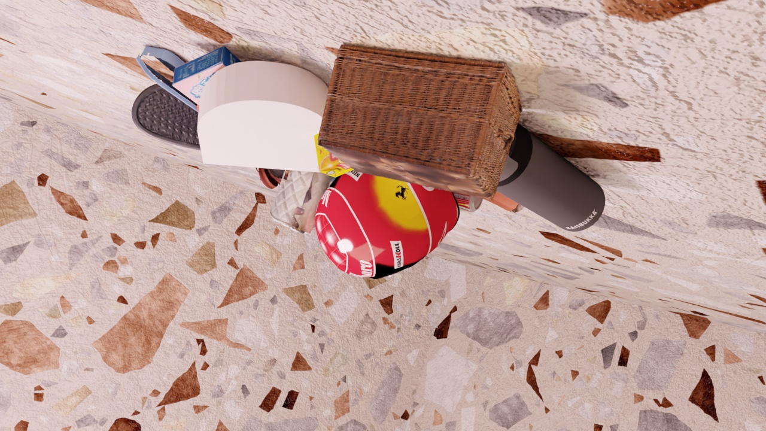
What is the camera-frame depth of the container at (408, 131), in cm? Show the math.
Edge pixels: (327, 94), (514, 135)
Real span parallel to the image plane: about 20.7 cm
Span in pixels = sqrt((514 - 327)^2 + (135 - 94)^2) = 191 px
Focal length: about 550 px
Distance = focal length * real span / span in pixels = 550 * 20.7 / 191 = 59.6 cm
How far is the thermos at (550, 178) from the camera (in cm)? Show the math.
Edge pixels: (510, 147), (601, 215)
Real span parallel to the image plane: about 14.8 cm
Span in pixels = sqrt((601 - 510)^2 + (215 - 147)^2) = 114 px
Distance = focal length * real span / span in pixels = 550 * 14.8 / 114 = 71.4 cm
